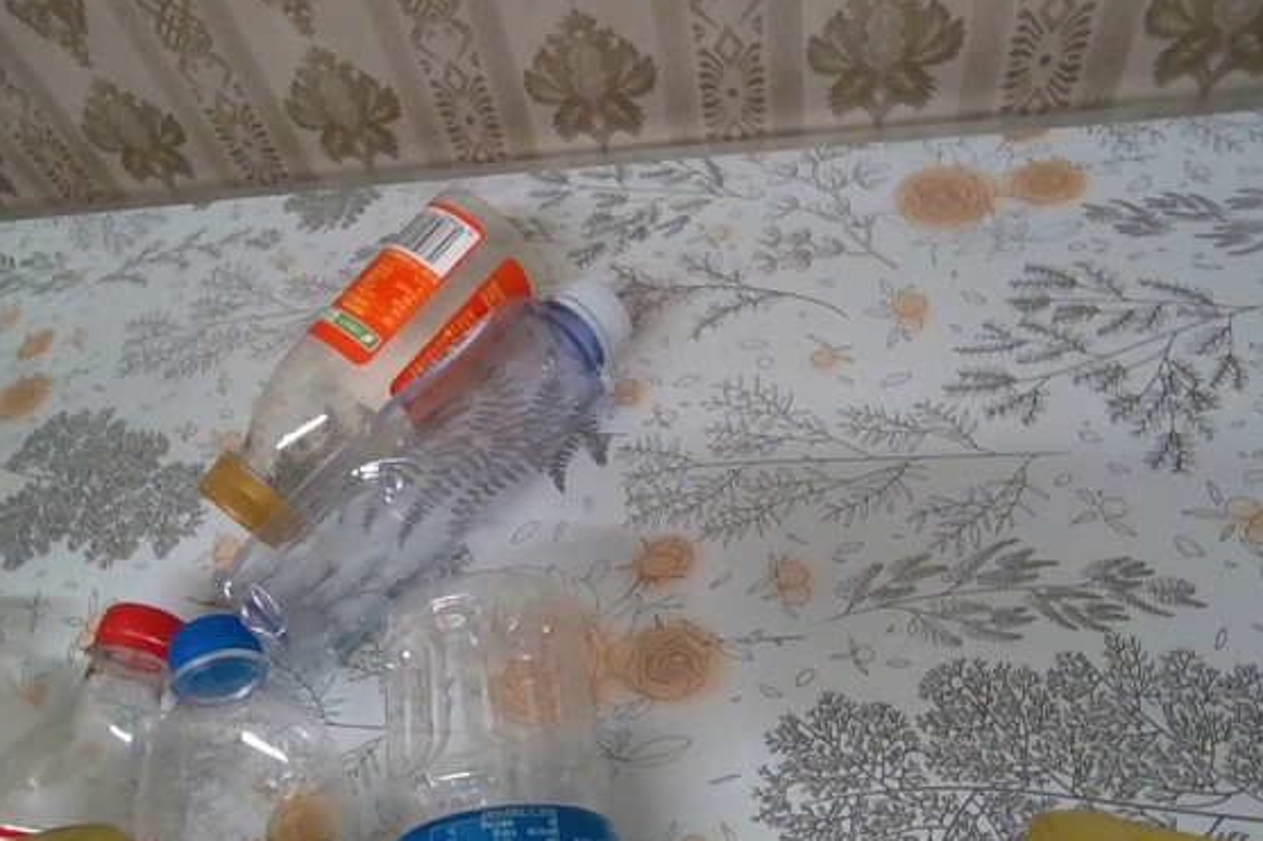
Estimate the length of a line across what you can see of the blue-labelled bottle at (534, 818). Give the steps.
Actual size ≈ 5.5 cm
Edges: (400, 826), (607, 815)
Size in the image = √((607 - 400)² + (826 - 815)²) = 207 px
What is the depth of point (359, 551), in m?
0.353
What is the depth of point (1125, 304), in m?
0.332
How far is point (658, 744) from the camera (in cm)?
28.5
